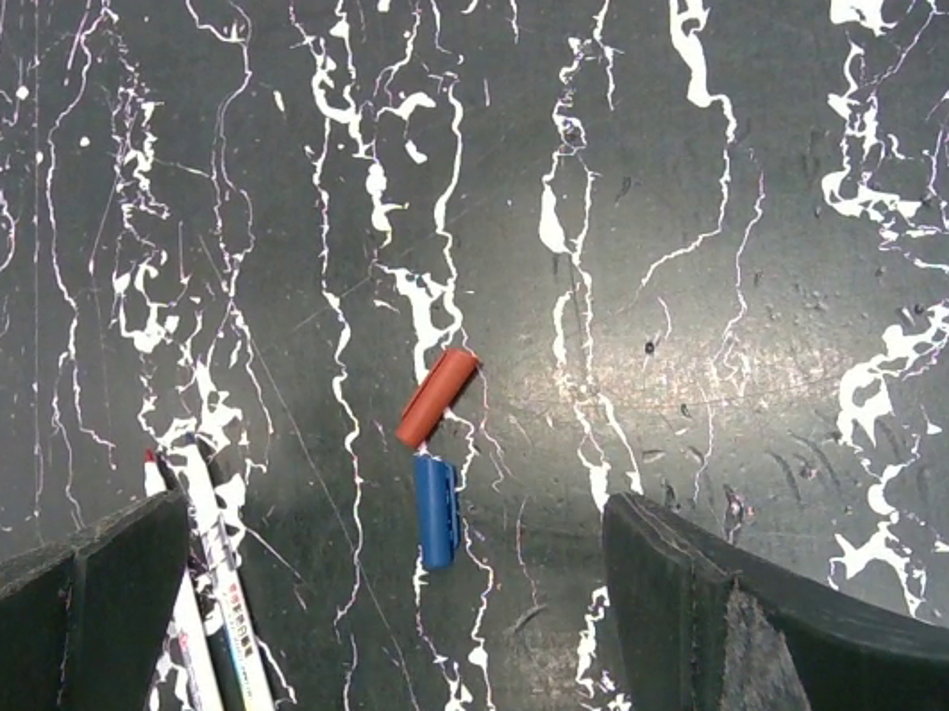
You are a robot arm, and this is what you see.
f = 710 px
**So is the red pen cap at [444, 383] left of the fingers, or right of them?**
right

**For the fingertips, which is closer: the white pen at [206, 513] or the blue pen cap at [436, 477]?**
the blue pen cap

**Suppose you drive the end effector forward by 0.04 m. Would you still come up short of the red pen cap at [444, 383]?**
yes

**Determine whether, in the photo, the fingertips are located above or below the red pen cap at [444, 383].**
below

